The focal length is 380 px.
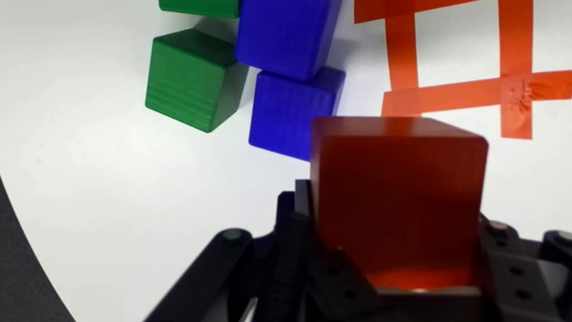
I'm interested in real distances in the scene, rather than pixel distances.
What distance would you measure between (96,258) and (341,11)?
370 mm

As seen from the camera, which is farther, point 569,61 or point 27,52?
point 27,52

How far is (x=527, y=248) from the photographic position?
4.71 inches

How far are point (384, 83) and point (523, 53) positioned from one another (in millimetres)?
84

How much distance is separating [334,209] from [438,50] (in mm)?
167

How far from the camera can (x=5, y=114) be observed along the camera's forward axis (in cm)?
36.8

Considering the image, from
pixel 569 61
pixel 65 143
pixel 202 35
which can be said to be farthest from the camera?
pixel 65 143

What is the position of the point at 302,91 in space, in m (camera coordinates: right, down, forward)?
(0.010, -0.041, 0.222)

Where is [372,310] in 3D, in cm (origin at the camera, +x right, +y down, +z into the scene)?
(1.9, 3.2, 8.1)

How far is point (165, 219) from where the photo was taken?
0.371 metres

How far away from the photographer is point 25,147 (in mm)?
381

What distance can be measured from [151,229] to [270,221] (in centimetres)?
13.0

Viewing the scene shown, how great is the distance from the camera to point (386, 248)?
0.122 meters

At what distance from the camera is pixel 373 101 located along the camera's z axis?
0.263 meters

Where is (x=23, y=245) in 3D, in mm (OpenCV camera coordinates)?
(-1182, 381, 1741)

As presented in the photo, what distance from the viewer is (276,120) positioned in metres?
0.235

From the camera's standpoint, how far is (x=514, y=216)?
0.272 metres

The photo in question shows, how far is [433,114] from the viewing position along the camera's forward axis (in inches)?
10.05

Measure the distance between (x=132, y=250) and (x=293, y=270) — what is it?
35.2 cm

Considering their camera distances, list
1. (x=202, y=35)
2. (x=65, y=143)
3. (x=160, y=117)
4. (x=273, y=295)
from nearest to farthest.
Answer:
(x=273, y=295) → (x=202, y=35) → (x=160, y=117) → (x=65, y=143)

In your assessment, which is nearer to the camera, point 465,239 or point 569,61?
point 465,239

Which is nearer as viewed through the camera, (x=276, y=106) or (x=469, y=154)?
(x=469, y=154)

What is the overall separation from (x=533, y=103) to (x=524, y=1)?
6.2 centimetres
